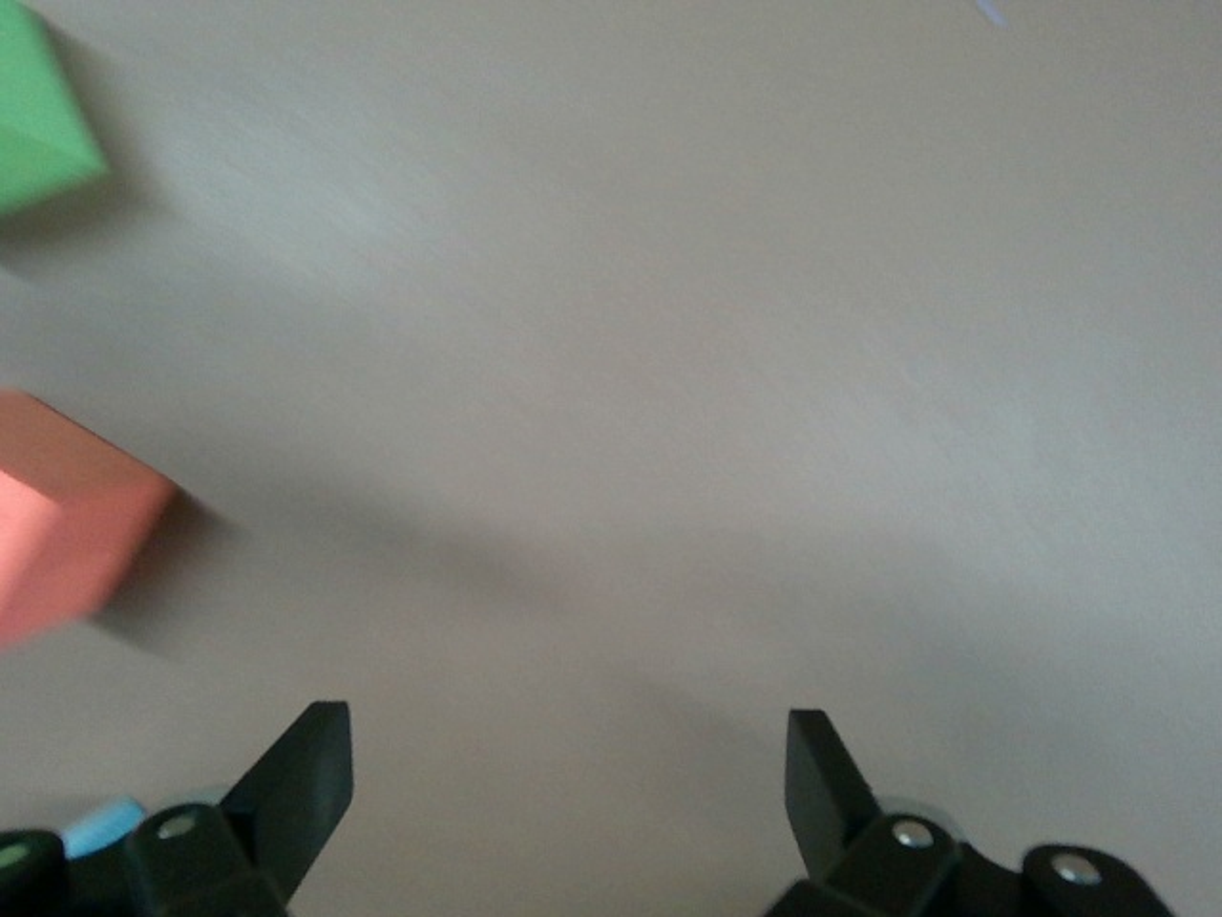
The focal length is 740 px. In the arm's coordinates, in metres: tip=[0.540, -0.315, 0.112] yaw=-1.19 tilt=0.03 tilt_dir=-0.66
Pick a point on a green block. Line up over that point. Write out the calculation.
Green block: pixel (48, 151)
Going straight down, the gripper lands at: (582, 607)
Offset right in the picture ≈ -0.174 m
Offset up in the picture ≈ 0.165 m
Picture right, in the arm's axes = (cos(yaw), sin(yaw)) = (cos(-1.19), sin(-1.19)) = (0.372, -0.928)
Picture up, in the arm's axes = (-sin(yaw), cos(yaw)) = (0.928, 0.372)
Move = offset right × picture right + offset up × picture up = -0.174 × (0.372, -0.928) + 0.165 × (0.928, 0.372) = (0.088, 0.223) m
Goal = tip + move = (0.540, -0.315) + (0.088, 0.223) = (0.628, -0.092) m
Length of the move = √(0.088² + 0.223²) = 0.240 m
Lined up to begin with (within 0.02 m)? 0.240 ≥ 0.02, so no
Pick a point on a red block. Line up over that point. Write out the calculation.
Red block: pixel (83, 505)
Going straight down, the gripper lands at: (582, 607)
Offset right in the picture ≈ -0.156 m
Offset up in the picture ≈ 0.049 m
Picture right, in the arm's axes = (cos(yaw), sin(yaw)) = (cos(-1.19), sin(-1.19)) = (0.372, -0.928)
Picture up, in the arm's axes = (-sin(yaw), cos(yaw)) = (0.928, 0.372)
Move = offset right × picture right + offset up × picture up = -0.156 × (0.372, -0.928) + 0.049 × (0.928, 0.372) = (-0.013, 0.163) m
Goal = tip + move = (0.540, -0.315) + (-0.013, 0.163) = (0.527, -0.152) m
Length of the move = √((-0.013)² + 0.163²) = 0.164 m
Lined up to begin with (within 0.02 m)? 0.164 ≥ 0.02, so no
